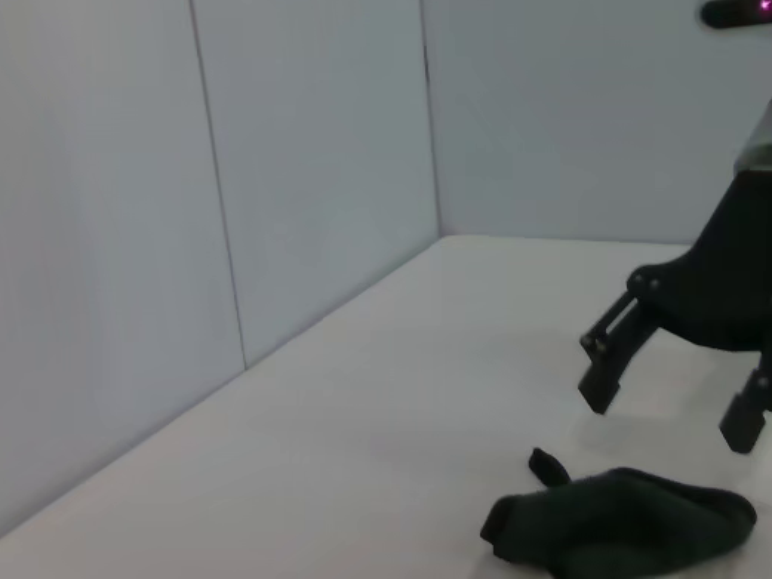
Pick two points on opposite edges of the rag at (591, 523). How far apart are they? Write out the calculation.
Actual size ~ 12.2 cm
Edges: (495, 503), (732, 552)
Size in pixels = sqrt((732 - 495)**2 + (552 - 503)**2) = 242 px
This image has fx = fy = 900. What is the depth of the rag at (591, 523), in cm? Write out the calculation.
Depth = focal length * actual size / size in pixels = 900 * 12.2 / 242 = 45.4 cm
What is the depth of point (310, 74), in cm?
78.5
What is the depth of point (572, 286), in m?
0.859
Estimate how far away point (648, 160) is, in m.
0.918
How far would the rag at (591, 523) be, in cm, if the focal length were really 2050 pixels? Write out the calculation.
Depth = focal length * actual size / size in pixels = 2050 * 12.2 / 242 = 103.3 cm
